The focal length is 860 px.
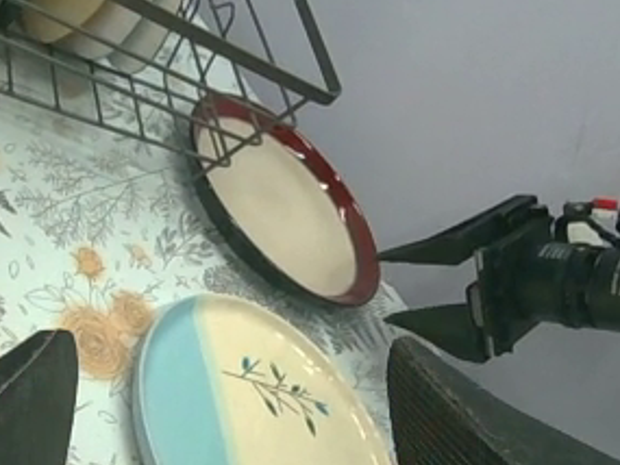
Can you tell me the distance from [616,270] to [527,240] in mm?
72

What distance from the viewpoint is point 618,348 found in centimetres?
74.2

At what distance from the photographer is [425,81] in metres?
0.768

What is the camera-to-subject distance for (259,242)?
0.630 meters

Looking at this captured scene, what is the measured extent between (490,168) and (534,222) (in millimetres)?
130

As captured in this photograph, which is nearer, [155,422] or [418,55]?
[155,422]

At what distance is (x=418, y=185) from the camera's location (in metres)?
0.786

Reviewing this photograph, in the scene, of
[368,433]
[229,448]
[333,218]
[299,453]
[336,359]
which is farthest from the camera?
[333,218]

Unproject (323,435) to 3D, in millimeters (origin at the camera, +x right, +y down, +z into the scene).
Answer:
(8, 127, 535)

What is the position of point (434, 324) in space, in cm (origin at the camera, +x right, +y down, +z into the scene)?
(9.2, 6.9, 64.7)

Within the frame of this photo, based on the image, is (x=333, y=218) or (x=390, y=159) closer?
(x=333, y=218)

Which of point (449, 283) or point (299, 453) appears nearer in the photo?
point (299, 453)

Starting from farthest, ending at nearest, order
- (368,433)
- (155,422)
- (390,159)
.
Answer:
(390,159) > (368,433) > (155,422)

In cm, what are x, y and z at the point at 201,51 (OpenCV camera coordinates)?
(-9.7, -16.1, 75.7)

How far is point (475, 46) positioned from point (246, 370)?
37.8cm

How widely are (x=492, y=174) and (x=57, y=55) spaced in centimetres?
38.4

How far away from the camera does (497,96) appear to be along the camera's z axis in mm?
745

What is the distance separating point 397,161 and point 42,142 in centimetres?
36.9

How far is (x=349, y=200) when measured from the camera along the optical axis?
74.8 centimetres

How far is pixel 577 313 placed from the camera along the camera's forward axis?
568 millimetres

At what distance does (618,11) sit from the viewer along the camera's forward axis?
696 mm

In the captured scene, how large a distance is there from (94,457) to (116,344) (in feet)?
0.242

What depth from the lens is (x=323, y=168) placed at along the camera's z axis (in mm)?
750
